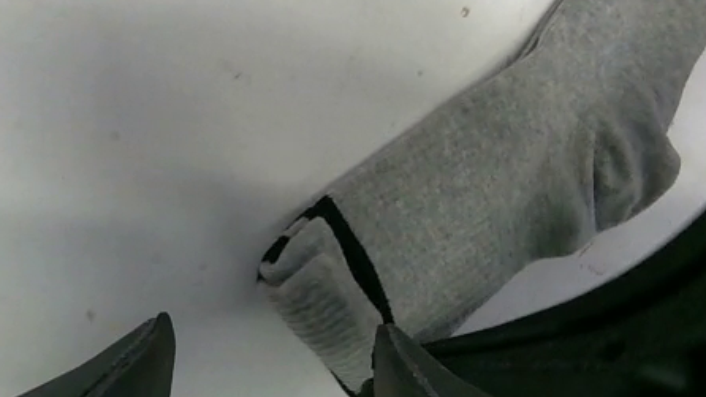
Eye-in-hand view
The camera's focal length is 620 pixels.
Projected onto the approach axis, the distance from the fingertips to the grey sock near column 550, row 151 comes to 9.2cm.
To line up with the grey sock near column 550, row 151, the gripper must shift right.
